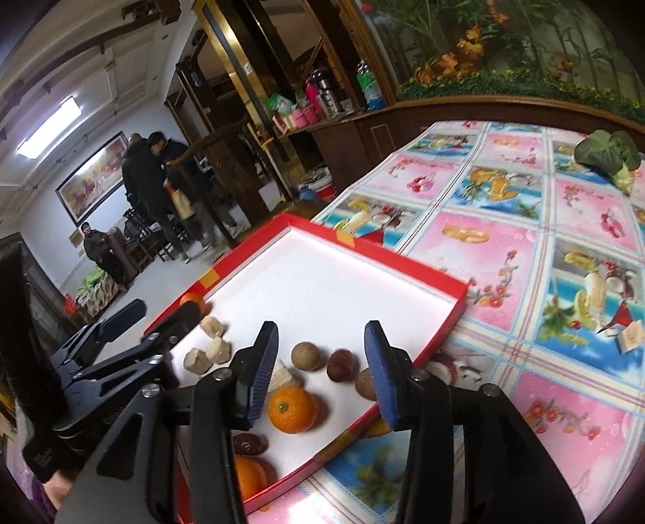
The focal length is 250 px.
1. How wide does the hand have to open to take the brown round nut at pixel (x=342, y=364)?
19 millimeters
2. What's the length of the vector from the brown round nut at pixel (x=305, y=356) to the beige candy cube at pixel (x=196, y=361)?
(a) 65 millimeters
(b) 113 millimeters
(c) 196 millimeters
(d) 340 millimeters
b
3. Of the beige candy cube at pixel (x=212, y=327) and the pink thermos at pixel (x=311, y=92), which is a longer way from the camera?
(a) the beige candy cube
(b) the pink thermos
b
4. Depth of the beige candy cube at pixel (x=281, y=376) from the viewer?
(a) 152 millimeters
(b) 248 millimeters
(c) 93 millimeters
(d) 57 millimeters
a
